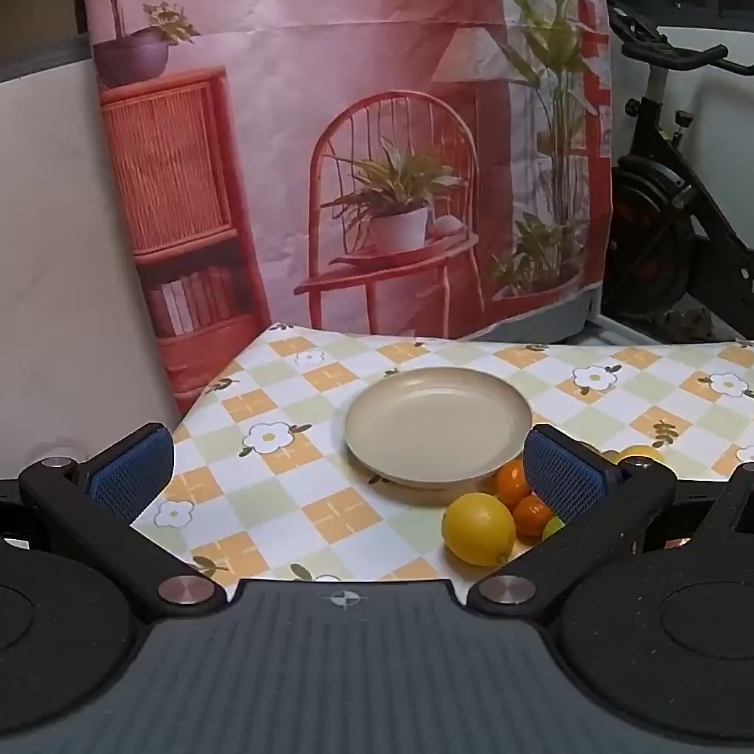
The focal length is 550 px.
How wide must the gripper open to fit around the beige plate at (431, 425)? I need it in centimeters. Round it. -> 20 cm
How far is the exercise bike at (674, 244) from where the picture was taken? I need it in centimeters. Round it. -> 135 cm
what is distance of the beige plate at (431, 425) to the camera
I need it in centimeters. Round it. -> 57 cm
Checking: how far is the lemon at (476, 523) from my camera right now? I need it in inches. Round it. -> 15 in
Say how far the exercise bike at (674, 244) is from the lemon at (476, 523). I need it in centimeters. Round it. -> 132 cm
